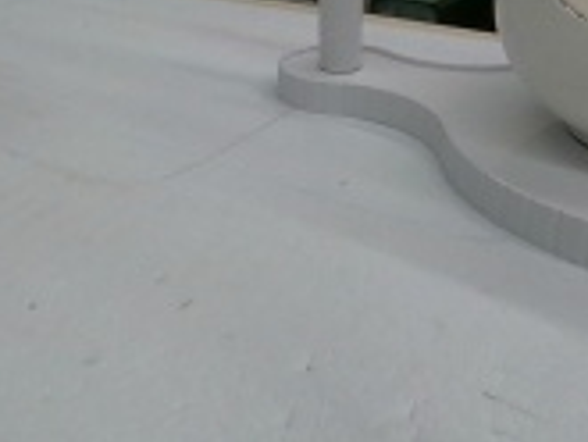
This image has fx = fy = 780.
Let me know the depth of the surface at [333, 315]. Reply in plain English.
21.7 cm, roughly.

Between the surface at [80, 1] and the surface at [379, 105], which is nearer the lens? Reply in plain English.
The surface at [379, 105] sits closer.

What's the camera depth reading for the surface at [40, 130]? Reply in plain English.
Maybe 33.2 cm.

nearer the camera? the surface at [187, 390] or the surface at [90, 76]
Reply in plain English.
The closer one is the surface at [187, 390].

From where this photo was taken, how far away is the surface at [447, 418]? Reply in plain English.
The depth is 18.5 cm.

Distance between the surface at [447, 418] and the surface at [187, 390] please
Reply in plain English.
approx 6.1 cm

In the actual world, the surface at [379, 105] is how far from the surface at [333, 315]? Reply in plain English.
Roughly 13.9 cm in a straight line.

